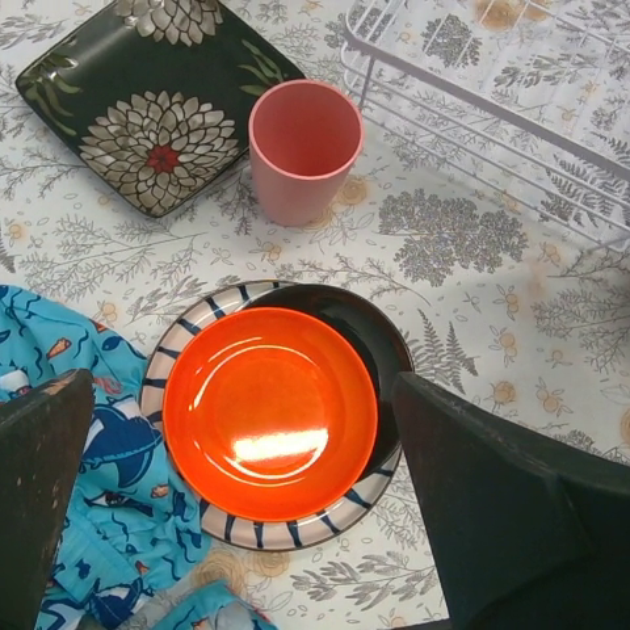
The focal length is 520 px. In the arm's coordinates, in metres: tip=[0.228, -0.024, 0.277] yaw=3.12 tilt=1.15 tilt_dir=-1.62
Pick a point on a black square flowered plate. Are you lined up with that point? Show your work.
Black square flowered plate: pixel (150, 91)
Going straight down, the gripper lands at: (228, 430)
Offset right in the picture ≈ -0.075 m
Offset up in the picture ≈ 0.299 m
Picture right, in the arm's axes = (cos(yaw), sin(yaw)) = (cos(3.12), sin(3.12)) = (-1.000, 0.022)
Picture up, in the arm's axes = (-sin(yaw), cos(yaw)) = (-0.022, -1.000)
Move = offset right * picture right + offset up * picture up = -0.075 * (-1.000, 0.022) + 0.299 * (-0.022, -1.000) = (0.068, -0.301) m
New position = tip + move = (0.228, -0.024) + (0.068, -0.301) = (0.296, -0.325) m
Length of the move = sqrt(0.068^2 + (-0.301)^2) = 0.309 m
Lined up (within 0.02 m)? 0.309 >= 0.02, so no
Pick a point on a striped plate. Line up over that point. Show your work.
Striped plate: pixel (297, 534)
Going straight down, the gripper lands at: (228, 430)
Offset right in the picture ≈ 0.051 m
Offset up in the picture ≈ -0.072 m
Picture right, in the arm's axes = (cos(yaw), sin(yaw)) = (cos(3.12), sin(3.12)) = (-1.000, 0.022)
Picture up, in the arm's axes = (-sin(yaw), cos(yaw)) = (-0.022, -1.000)
Move = offset right * picture right + offset up * picture up = 0.051 * (-1.000, 0.022) + (-0.072) * (-0.022, -1.000) = (-0.049, 0.073) m
New position = tip + move = (0.228, -0.024) + (-0.049, 0.073) = (0.179, 0.049) m
Length of the move = sqrt((-0.049)^2 + 0.073^2) = 0.088 m
Already lined up (within 0.02 m)? 0.088 >= 0.02, so no
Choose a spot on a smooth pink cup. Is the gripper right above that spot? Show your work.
Smooth pink cup: pixel (305, 125)
Going straight down, the gripper lands at: (228, 430)
Offset right in the picture ≈ 0.053 m
Offset up in the picture ≈ 0.224 m
Picture right, in the arm's axes = (cos(yaw), sin(yaw)) = (cos(3.12), sin(3.12)) = (-1.000, 0.022)
Picture up, in the arm's axes = (-sin(yaw), cos(yaw)) = (-0.022, -1.000)
Move = offset right * picture right + offset up * picture up = 0.053 * (-1.000, 0.022) + 0.224 * (-0.022, -1.000) = (-0.058, -0.223) m
New position = tip + move = (0.228, -0.024) + (-0.058, -0.223) = (0.170, -0.247) m
Length of the move = sqrt((-0.058)^2 + (-0.223)^2) = 0.230 m
Lined up (within 0.02 m)? 0.230 >= 0.02, so no
